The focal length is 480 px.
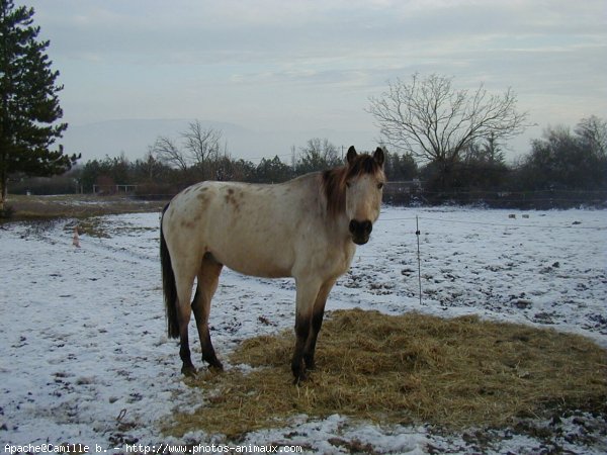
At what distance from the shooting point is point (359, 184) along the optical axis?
3971 millimetres

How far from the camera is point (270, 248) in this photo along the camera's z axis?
14.9 feet

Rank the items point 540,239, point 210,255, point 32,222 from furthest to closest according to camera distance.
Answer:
point 32,222
point 540,239
point 210,255

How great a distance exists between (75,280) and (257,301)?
4.15 metres

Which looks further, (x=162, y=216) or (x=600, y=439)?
(x=162, y=216)

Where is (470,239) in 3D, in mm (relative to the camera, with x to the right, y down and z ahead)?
(4452, 309, 12695)

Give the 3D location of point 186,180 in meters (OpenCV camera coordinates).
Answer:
(-8.66, -3.49, 35.38)

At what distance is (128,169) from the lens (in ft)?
172

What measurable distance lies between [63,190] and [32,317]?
167ft

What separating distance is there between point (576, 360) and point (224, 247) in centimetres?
366

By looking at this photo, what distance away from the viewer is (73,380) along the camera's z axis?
4.38 m

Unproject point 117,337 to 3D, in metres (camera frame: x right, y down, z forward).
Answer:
(-2.21, 1.31, 5.70)

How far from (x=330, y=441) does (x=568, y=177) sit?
2684 cm

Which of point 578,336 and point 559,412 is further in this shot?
point 578,336

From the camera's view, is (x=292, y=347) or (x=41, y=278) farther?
(x=41, y=278)

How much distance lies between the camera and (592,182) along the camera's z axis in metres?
24.7

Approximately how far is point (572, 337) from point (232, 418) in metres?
4.03

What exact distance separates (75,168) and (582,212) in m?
69.4

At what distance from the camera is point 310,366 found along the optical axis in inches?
182

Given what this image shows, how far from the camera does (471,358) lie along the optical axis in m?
4.79

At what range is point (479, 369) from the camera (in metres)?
4.49

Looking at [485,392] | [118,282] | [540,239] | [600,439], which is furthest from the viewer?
[540,239]

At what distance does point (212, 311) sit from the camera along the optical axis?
6863 mm
